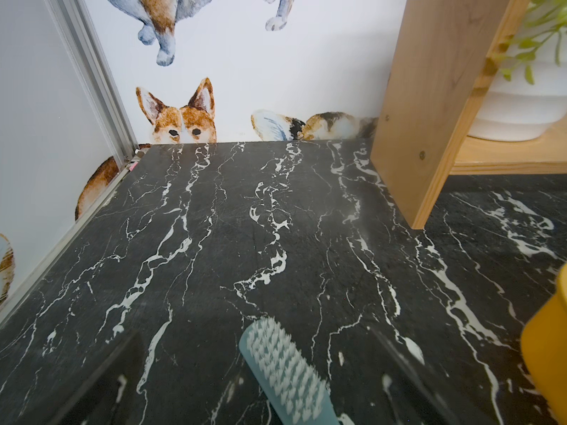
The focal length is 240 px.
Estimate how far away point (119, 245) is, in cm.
27.3
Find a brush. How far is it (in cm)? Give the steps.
Pixel: (296, 391)
Edges: (264, 392), (310, 365)
Apparent span = √((310 - 264)² + (392 - 365)²) = 53 px
Physical span ≈ 3.5 cm
Distance = focal length · physical span / apparent span = 240 · 3.5 / 53 = 15.8 cm
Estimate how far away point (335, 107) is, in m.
0.428
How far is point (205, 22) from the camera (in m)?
0.370
